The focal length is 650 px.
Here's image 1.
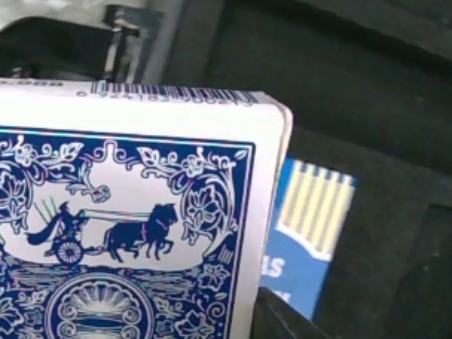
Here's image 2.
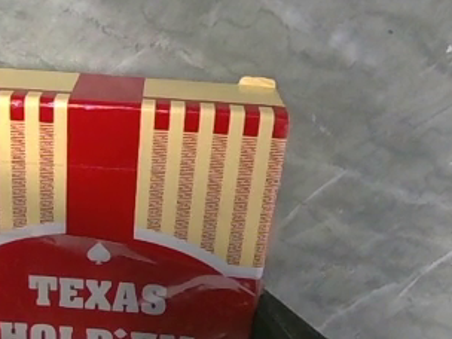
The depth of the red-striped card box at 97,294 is 0.12 metres.
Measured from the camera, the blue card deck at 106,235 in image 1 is 0.12 metres away.
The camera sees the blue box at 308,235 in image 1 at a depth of 0.24 metres.
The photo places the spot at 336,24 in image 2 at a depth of 0.13 metres.
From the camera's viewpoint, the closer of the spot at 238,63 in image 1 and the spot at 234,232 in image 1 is the spot at 234,232 in image 1.
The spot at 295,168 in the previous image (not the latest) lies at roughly 0.24 metres from the camera.
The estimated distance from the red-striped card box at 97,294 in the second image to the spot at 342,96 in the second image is 0.06 metres.
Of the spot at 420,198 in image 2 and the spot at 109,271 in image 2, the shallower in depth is the spot at 109,271 in image 2.
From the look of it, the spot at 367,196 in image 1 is 0.26 metres from the camera.
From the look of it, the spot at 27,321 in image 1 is 0.13 metres from the camera.
